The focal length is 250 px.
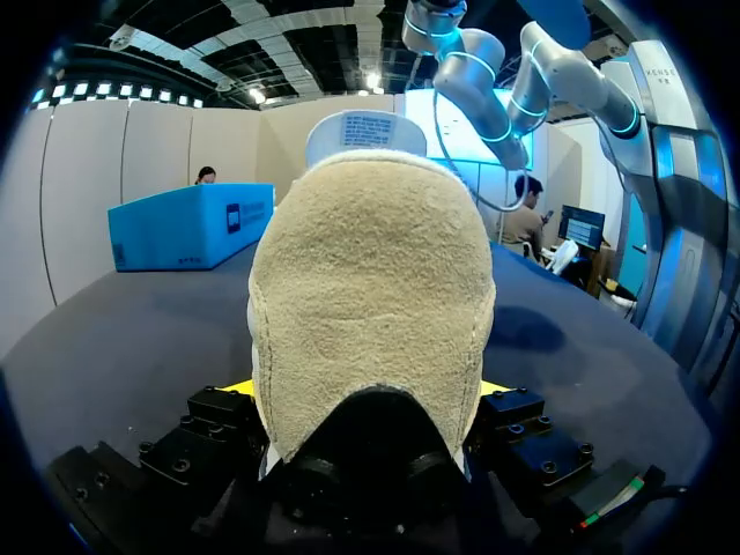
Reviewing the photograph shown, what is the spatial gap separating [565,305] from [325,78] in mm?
5557

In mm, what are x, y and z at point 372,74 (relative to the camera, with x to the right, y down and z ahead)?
(99, -4026, 3435)

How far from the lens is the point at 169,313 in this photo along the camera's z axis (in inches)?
8.06

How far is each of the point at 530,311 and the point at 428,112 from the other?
1.97m

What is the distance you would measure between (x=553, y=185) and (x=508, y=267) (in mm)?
2406

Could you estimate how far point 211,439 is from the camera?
0.161 feet

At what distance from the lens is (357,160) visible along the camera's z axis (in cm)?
5.1

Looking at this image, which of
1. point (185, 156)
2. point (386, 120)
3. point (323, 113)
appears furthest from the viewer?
point (323, 113)

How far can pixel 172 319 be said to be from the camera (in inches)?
7.70

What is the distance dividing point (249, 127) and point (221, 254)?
2609 millimetres

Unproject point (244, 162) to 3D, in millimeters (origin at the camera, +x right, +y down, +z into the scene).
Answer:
(-1343, -1320, 2189)

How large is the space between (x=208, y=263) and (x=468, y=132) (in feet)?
6.29

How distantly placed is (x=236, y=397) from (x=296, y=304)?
0.154 ft

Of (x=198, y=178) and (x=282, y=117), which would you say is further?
(x=282, y=117)

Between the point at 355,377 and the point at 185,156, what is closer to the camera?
the point at 355,377

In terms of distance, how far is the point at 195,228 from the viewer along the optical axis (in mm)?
311

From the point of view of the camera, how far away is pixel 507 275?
0.36 meters

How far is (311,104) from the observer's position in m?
1.99

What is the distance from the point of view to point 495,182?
1.77 m

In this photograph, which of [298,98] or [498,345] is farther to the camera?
[298,98]

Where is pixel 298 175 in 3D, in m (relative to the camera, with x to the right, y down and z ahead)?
(-0.714, -1.123, 2.294)

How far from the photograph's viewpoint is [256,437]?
0.07 meters

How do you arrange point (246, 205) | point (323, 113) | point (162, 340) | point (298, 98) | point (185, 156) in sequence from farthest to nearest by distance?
1. point (298, 98)
2. point (323, 113)
3. point (185, 156)
4. point (246, 205)
5. point (162, 340)
